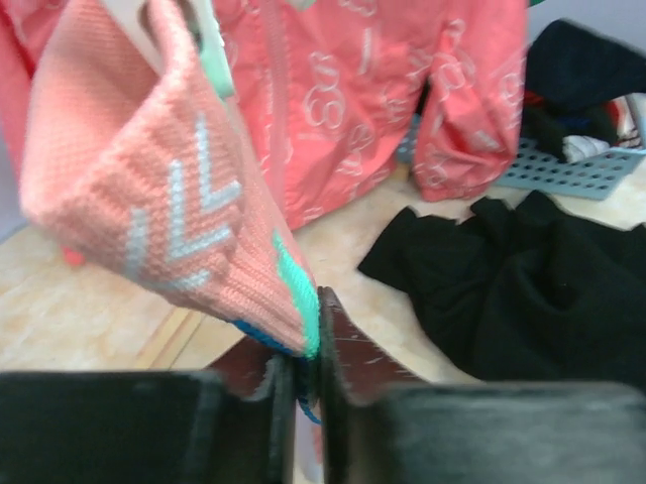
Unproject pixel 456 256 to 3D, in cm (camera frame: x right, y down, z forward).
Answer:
(12.6, 1.4, 41.6)

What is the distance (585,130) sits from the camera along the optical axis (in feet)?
1.55

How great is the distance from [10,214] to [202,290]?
609 millimetres

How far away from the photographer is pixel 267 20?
1.146 feet

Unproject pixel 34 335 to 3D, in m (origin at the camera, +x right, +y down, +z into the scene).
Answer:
(-0.299, 0.097, 0.438)

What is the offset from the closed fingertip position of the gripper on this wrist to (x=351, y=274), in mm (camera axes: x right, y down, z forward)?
(36, 17, 331)

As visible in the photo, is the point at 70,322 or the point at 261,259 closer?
the point at 261,259

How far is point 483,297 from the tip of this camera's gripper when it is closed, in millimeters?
268

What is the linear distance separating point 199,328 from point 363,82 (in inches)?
11.50

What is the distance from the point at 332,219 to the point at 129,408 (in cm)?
50.1

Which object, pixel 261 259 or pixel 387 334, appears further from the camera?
pixel 387 334

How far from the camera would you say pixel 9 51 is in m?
0.33

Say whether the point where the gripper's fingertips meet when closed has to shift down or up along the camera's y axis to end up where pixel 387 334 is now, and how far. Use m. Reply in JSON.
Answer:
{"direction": "down", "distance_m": 0.072}

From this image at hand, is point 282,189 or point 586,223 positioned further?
point 586,223

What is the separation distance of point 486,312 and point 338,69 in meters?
0.24

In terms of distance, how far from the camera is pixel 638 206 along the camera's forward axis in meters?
0.54

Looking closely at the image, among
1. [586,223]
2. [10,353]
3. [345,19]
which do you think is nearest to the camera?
[345,19]

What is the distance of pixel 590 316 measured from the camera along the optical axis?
12.09 inches

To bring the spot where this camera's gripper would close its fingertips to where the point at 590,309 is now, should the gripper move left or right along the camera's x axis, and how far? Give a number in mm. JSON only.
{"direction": "right", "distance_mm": 192}

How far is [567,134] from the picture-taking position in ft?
1.56

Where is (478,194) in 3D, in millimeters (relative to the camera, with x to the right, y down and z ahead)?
(191, -59, 541)

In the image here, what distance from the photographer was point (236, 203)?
0.225 feet

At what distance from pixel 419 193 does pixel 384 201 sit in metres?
0.05

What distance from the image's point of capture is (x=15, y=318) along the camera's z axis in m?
0.45

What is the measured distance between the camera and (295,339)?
0.09 meters

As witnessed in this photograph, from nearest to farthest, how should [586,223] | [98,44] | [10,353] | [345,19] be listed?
1. [98,44]
2. [345,19]
3. [10,353]
4. [586,223]

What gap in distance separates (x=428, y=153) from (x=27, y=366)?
18.32 inches
